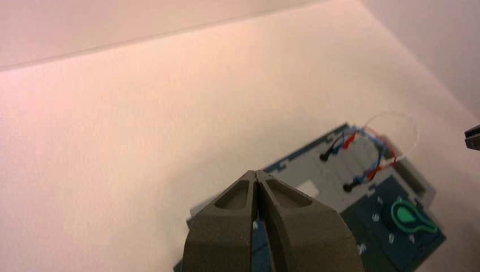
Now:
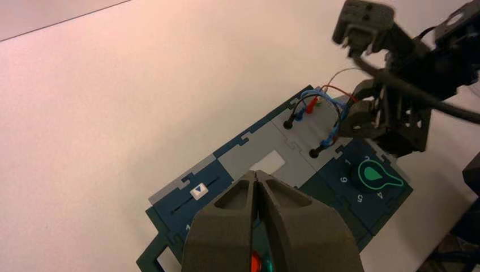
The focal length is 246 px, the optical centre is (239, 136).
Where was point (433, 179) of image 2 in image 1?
[466, 231]
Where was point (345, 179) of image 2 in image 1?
[377, 218]
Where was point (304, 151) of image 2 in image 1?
[338, 184]
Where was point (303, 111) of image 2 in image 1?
[339, 147]
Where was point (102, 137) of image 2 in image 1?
[148, 147]
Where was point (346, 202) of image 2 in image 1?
[376, 240]
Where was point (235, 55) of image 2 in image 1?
[274, 86]
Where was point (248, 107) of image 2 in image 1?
[283, 137]
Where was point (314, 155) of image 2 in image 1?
[347, 190]
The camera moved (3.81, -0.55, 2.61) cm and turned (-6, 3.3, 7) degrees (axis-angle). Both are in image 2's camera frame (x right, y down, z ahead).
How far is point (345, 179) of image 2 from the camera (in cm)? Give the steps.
Same point in image 1: (377, 218)
Lens distortion: small
Corrected for the turn = (377, 218) rotated by (6, -3.3, -7) degrees = (363, 173)
Parallax in x = 363 - 345 = 18 px
Pixels from centre = 363 - 239 = 124 px
Depth = (focal length * move right - pixels from centre * move ahead) / parallax = (246 * 3.81 - 124 * 2.61) / 18 = (937.26 - 323.64) / 18 = 613.62 / 18 = 34.1 cm
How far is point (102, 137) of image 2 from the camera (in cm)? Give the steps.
Same point in image 1: (148, 147)
Lens distortion: small
Corrected for the turn = (148, 147) rotated by (6, -3.3, -7) degrees = (132, 133)
Parallax in x = 132 - 102 = 30 px
Pixels from centre = 132 - 239 = -107 px
Depth = (focal length * move right - pixels from centre * move ahead) / parallax = (246 * 3.81 - (-107) * 2.61) / 30 = (937.26 - (-279.27)) / 30 = 1216.53 / 30 = 40.6 cm
